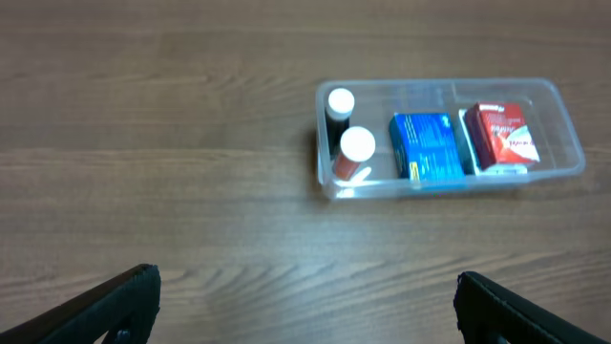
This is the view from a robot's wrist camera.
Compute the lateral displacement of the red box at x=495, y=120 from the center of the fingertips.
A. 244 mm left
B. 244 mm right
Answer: B.
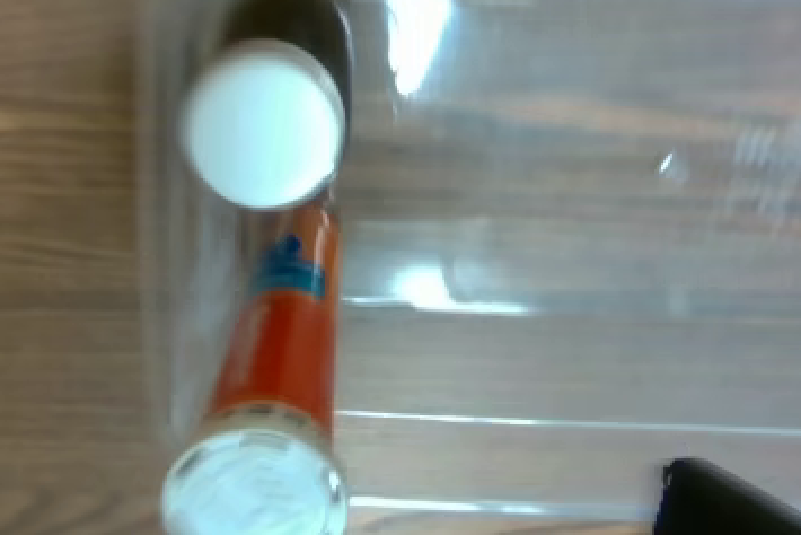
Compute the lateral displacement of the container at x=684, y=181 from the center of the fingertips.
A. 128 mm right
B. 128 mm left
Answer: A.
